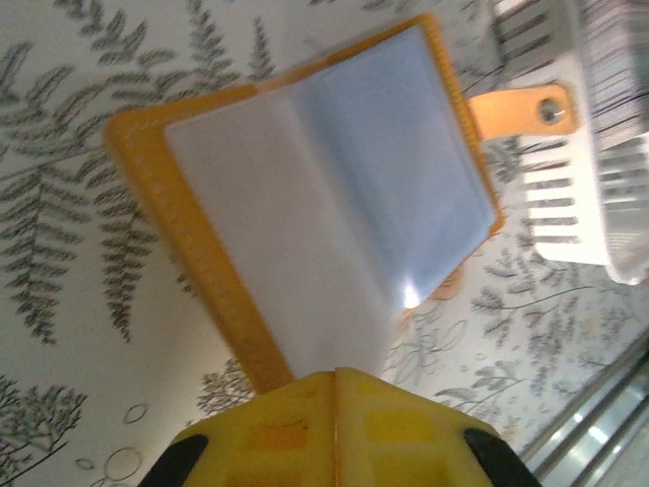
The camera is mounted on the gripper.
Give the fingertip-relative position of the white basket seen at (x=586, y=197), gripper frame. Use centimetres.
11.8 cm to the right, 1.2 cm up, 10.5 cm forward
